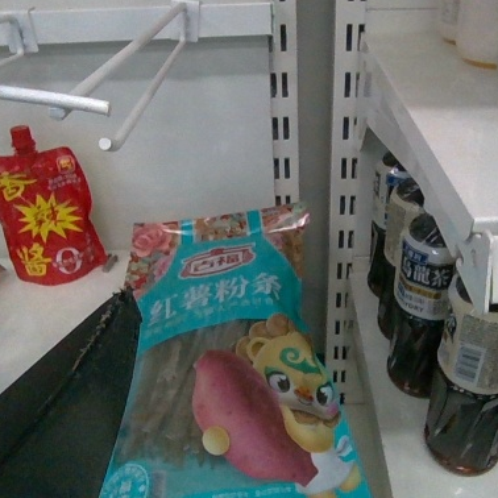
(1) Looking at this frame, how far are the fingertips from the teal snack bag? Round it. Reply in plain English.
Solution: The Euclidean distance from the gripper fingertips to the teal snack bag is 32 cm.
